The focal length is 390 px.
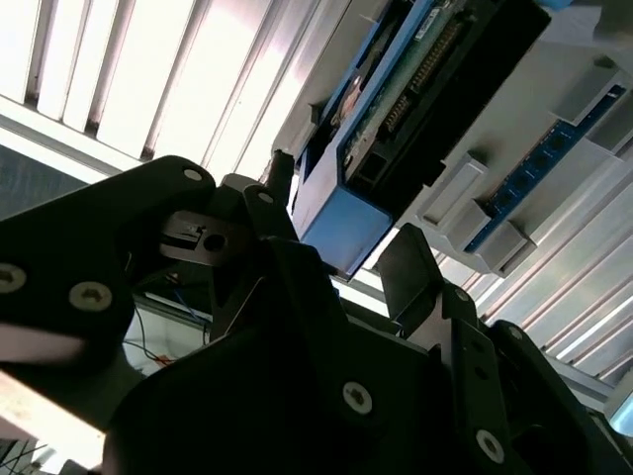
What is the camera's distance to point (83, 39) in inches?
9.39

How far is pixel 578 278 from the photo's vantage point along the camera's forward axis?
0.34m

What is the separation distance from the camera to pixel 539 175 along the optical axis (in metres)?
0.25

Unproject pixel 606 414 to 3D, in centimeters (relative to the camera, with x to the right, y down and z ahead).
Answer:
(29.2, 17.9, 38.8)

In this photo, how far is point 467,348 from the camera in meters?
0.09

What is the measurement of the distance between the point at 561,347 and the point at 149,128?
41.4cm

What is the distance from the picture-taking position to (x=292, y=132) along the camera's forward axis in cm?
26.0

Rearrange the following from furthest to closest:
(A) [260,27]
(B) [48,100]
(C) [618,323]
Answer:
1. (C) [618,323]
2. (B) [48,100]
3. (A) [260,27]

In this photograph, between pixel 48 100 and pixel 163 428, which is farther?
pixel 48 100

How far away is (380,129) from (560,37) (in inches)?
3.67

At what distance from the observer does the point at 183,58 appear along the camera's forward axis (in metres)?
0.24

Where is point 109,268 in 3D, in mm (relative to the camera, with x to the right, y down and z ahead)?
(-36, 6, 68)

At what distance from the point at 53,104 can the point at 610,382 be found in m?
0.56

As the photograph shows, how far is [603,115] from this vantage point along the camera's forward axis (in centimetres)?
25.4

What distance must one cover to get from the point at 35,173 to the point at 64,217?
1.38 m

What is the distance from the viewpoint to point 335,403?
60 millimetres

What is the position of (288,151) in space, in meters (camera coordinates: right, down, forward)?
(-0.018, -0.054, 0.254)

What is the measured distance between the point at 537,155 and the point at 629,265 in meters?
0.16

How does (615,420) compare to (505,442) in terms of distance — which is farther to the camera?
(615,420)

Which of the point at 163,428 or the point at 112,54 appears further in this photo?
the point at 112,54

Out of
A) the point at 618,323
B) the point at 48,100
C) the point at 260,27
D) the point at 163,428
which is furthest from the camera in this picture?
the point at 618,323

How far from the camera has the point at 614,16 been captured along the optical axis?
116 millimetres

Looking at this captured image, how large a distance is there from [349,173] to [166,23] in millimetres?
184
